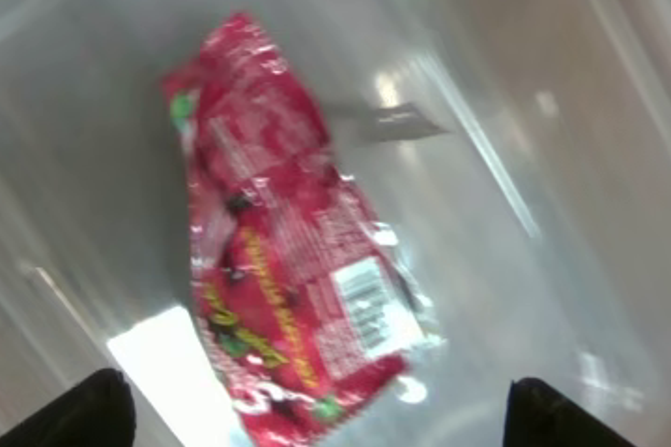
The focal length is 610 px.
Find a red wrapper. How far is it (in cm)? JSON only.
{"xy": [309, 328], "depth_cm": 19.6}
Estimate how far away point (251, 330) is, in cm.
19.0
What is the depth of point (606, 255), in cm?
27.6
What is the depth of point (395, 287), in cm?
20.6
